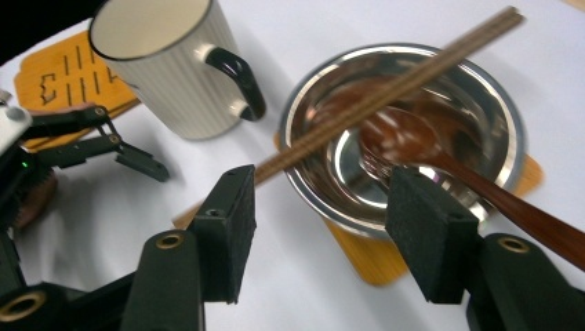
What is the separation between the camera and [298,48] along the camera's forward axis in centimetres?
29.1

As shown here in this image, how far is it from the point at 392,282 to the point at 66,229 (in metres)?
0.256

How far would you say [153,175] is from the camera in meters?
0.233

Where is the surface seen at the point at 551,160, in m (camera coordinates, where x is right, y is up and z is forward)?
(0.176, 0.003, 0.203)

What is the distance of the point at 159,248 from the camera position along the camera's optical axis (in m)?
0.065

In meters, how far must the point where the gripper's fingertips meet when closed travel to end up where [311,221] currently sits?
0.105

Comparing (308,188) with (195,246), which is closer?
(195,246)

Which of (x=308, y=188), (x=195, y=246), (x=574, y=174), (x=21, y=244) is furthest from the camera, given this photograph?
(x=21, y=244)

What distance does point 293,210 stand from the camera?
0.714 ft

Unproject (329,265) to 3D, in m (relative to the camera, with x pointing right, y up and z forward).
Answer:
(0.024, -0.066, 0.196)

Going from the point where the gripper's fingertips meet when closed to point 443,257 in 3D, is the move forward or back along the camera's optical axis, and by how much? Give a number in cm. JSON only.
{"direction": "back", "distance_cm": 4.1}

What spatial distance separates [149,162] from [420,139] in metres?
0.196

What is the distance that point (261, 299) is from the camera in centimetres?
19.4

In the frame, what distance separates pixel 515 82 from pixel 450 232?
0.231 m

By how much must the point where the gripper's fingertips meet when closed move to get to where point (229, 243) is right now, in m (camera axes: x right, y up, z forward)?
(-0.024, -0.012, -0.040)

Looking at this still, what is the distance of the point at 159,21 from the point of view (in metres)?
0.192

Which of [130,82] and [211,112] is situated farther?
[211,112]

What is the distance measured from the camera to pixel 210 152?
0.831 ft

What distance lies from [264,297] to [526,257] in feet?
0.534

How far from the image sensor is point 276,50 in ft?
0.966

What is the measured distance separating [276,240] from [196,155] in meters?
0.104

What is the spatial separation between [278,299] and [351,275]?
0.050 meters

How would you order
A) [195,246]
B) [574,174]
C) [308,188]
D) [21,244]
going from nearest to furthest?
[195,246]
[308,188]
[574,174]
[21,244]

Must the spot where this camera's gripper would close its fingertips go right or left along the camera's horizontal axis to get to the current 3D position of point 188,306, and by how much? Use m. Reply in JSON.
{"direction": "left", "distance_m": 0.027}

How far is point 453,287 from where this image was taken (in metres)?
0.074

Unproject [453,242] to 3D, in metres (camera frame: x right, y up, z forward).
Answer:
(0.038, -0.018, 0.070)

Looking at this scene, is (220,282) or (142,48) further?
(142,48)
